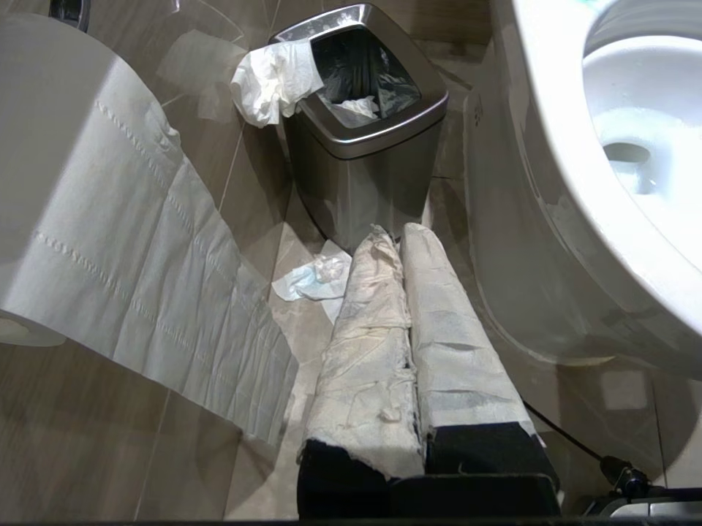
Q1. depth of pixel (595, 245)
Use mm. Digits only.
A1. 375

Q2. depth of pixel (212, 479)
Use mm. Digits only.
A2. 603

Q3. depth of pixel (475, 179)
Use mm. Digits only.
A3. 847

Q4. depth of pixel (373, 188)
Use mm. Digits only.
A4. 661

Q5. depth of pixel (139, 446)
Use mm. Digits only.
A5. 405

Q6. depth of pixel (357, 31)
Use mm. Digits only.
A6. 670

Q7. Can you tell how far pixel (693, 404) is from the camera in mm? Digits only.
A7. 734

